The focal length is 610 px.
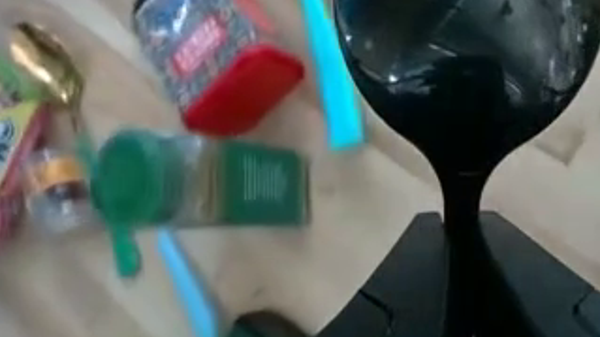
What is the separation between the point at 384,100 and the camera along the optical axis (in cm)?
9.6

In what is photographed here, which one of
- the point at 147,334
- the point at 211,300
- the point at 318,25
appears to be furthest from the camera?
the point at 147,334

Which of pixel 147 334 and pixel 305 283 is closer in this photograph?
pixel 305 283

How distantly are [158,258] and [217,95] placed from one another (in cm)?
12.9

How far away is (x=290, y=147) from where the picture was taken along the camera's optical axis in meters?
0.357

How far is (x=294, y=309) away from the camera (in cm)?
34.6

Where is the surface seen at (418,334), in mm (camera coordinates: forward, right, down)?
(65, 13, 18)

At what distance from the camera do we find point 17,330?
484mm

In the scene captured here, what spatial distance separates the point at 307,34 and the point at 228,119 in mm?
66

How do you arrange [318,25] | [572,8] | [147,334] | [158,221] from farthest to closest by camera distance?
[147,334]
[318,25]
[158,221]
[572,8]

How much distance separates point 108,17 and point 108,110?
0.067 meters

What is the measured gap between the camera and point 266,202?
313mm

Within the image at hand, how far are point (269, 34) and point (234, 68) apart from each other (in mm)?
32

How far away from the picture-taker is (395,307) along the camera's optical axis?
0.072m

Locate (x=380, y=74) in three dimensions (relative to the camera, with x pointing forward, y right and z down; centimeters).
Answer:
(9.5, 1.3, -1.5)

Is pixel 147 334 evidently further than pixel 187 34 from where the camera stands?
Yes

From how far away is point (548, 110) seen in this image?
0.092 m

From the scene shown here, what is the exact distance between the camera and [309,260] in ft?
1.126

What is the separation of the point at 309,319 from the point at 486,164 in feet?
0.852

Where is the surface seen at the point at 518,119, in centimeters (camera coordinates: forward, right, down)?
(9.1, 3.4, -0.8)

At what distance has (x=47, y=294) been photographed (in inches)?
18.47

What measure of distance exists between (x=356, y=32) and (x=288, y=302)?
0.891 feet

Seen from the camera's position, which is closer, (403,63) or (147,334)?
(403,63)
